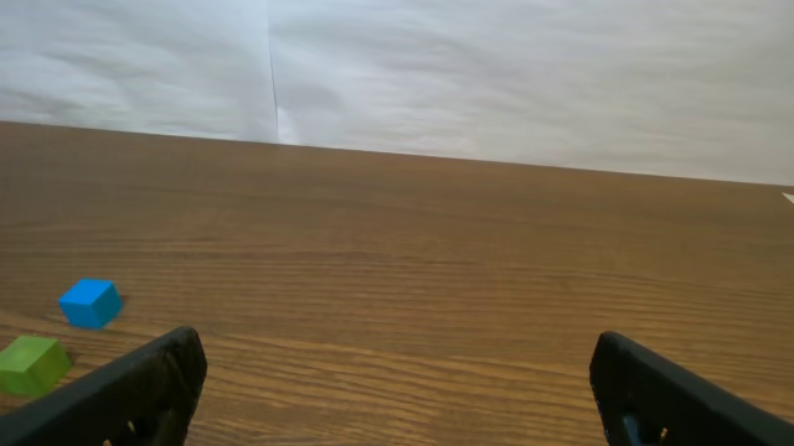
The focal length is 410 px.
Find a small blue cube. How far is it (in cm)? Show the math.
Position in the image: (89, 302)
Endpoints: (76, 285), (107, 322)
Apparent size = sqrt((107 - 76)^2 + (322 - 285)^2) = 48 px
True size: about 3.8 cm
Depth = focal length * true size / apparent size = 410 * 3.8 / 48 = 32.5 cm
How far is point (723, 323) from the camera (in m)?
0.35
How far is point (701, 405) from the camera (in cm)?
6.5
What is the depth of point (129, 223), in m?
0.44
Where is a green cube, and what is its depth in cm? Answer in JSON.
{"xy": [34, 359], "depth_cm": 25.6}
